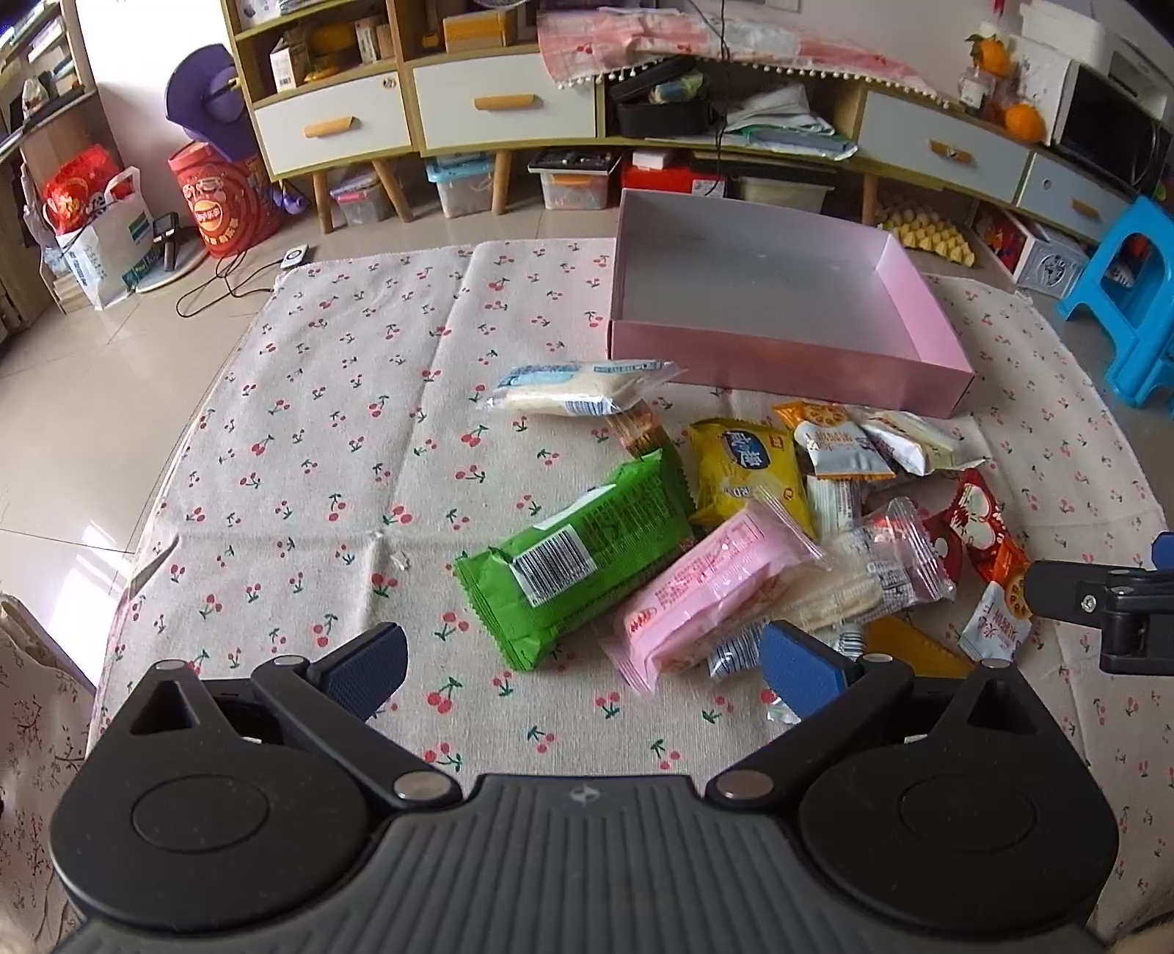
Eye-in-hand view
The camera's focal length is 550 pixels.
Moving the green packet located at 556,574 over to the yellow snack packet located at 739,455 requires a horizontal shift in the frame to the right.
Vertical direction in the photo, the pink box located at 772,299 to the yellow snack packet located at 739,455: down.
from the camera's view, the green packet located at 556,574 is, relative to the pink box located at 772,299, on the left.
With the green packet located at 556,574 as reference, camera depth of the pink box located at 772,299: farther.
